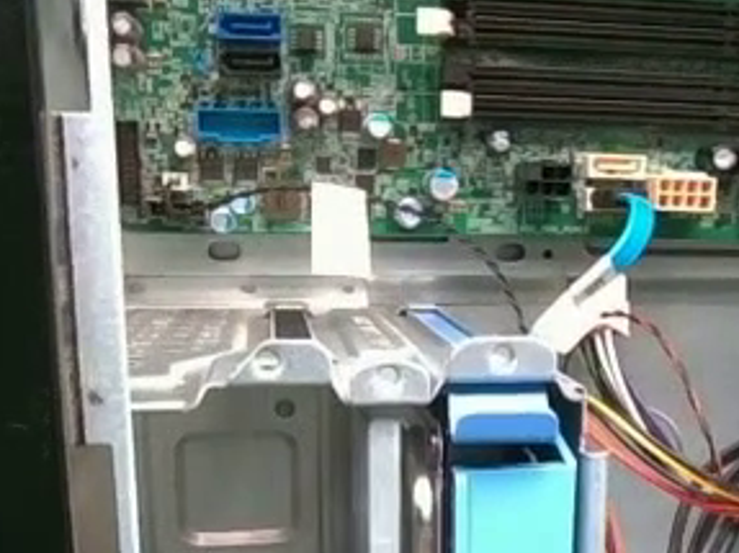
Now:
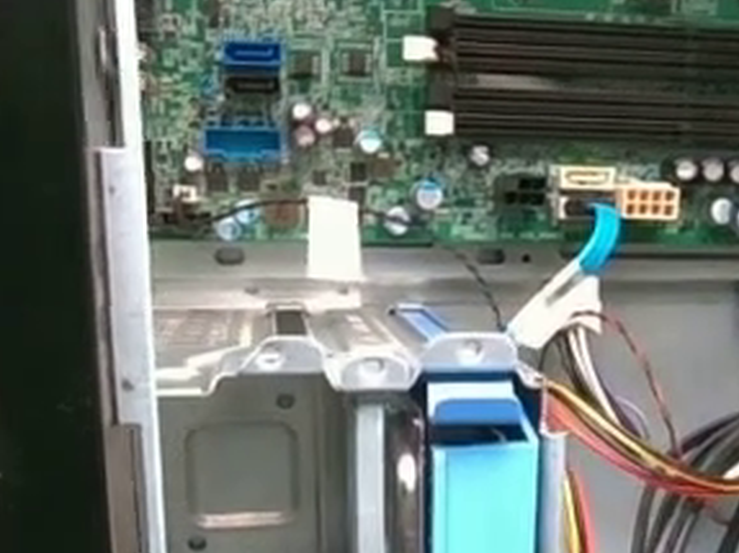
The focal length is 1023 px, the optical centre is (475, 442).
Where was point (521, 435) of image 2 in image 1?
[556, 455]
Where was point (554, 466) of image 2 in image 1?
[596, 491]
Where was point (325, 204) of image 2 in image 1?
[330, 193]
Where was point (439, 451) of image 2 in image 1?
[461, 473]
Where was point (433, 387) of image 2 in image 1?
[456, 399]
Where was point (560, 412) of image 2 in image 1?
[592, 426]
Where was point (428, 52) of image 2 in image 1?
[444, 27]
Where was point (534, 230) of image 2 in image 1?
[557, 223]
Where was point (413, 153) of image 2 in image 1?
[426, 138]
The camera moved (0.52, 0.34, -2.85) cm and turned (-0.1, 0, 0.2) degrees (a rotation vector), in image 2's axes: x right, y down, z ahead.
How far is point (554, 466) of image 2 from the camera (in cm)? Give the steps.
Same point in image 1: (596, 491)
Lens distortion: small
Corrected for the turn = (596, 491) rotated by (0.1, 0, -0.2) degrees = (596, 489)
Disparity in x = 596 - 554 = 42 px
Pixels from centre = 596 - 475 = 121 px
Depth = (focal length × move right - pixels from centre × move ahead) / disparity = (1023 × 0.52 - 121 × (-2.85)) / 42 = (531.96 - (-344.85)) / 42 = 876.81 / 42 = 20.9 cm
